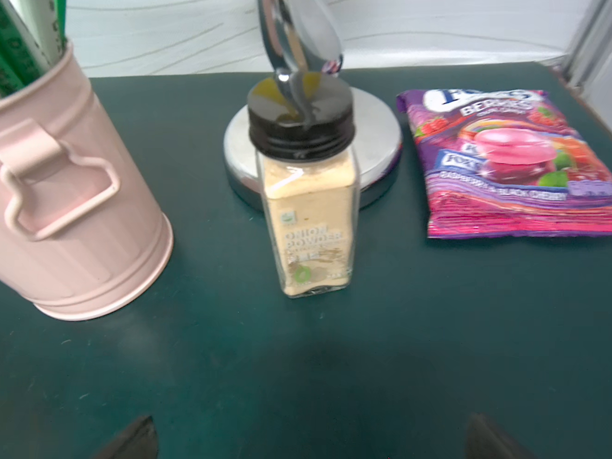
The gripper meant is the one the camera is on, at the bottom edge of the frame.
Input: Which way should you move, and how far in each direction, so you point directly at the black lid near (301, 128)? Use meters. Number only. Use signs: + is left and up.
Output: [0.002, 0.075]
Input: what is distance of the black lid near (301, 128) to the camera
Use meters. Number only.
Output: 0.130
